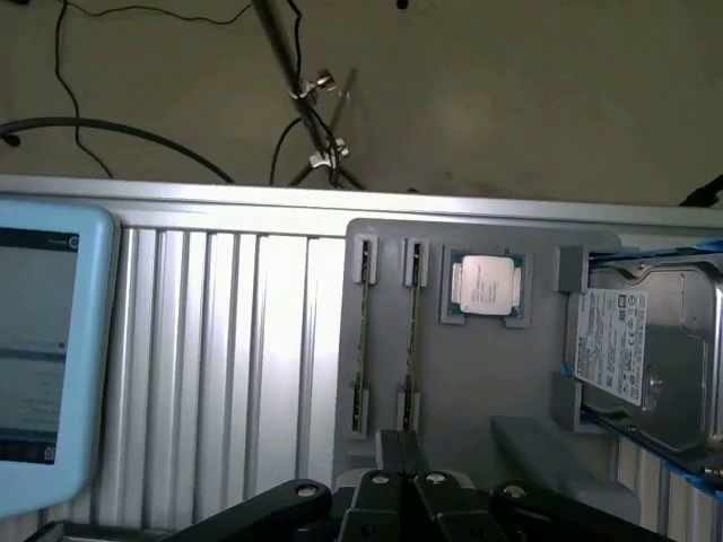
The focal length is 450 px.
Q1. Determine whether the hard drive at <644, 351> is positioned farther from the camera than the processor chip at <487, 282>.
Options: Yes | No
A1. No

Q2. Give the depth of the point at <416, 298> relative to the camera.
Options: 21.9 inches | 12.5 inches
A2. 12.5 inches

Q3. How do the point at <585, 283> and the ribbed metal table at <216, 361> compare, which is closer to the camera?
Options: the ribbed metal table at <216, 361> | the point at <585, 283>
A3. the point at <585, 283>

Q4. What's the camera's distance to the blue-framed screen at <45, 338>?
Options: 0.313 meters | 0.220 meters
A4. 0.313 meters

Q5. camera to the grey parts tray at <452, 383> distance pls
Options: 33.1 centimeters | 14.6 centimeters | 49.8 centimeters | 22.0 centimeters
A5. 33.1 centimeters

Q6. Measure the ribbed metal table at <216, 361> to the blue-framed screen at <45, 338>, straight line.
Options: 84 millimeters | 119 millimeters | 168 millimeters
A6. 119 millimeters

